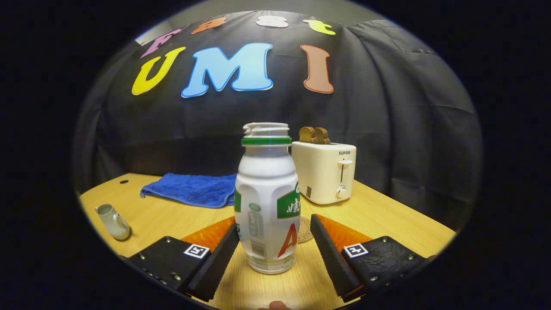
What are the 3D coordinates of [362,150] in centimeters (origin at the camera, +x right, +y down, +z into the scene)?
(37.6, -3.8, 52.4)

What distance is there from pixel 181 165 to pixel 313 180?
492 mm

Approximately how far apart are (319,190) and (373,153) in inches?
15.70

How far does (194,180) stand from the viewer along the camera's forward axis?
0.401 meters

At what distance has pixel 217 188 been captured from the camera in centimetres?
34.7

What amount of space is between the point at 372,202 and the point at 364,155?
0.979 feet

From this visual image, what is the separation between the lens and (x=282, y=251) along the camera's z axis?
0.318 feet

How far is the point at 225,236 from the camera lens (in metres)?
0.095

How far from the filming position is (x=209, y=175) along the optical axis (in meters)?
0.477

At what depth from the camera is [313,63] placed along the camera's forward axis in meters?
0.441

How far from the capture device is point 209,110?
0.419 metres

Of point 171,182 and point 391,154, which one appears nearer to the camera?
point 171,182

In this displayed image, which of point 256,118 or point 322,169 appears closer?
point 322,169

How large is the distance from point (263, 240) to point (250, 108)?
450 millimetres

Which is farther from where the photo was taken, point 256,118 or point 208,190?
point 256,118

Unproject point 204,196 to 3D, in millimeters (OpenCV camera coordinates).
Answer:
(-193, 114, 314)

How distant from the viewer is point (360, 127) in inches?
20.05
